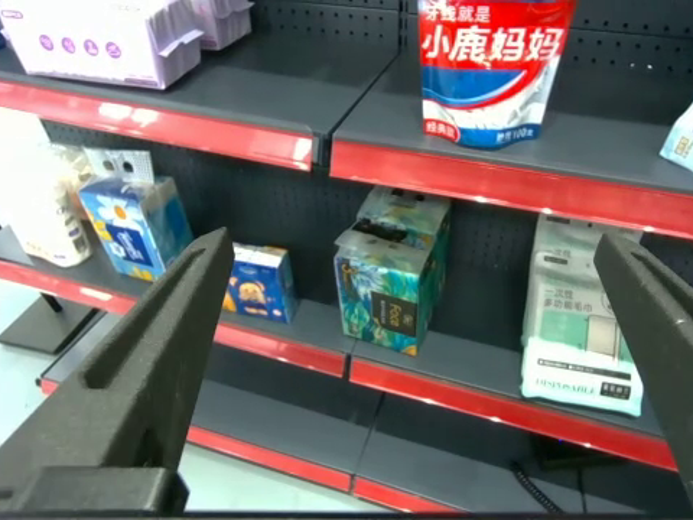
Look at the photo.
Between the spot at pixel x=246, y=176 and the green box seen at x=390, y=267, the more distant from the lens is the spot at pixel x=246, y=176.
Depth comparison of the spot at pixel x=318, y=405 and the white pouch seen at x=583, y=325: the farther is the spot at pixel x=318, y=405.
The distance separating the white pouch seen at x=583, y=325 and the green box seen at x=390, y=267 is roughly 12in.
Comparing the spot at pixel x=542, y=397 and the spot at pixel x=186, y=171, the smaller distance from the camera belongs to the spot at pixel x=542, y=397.
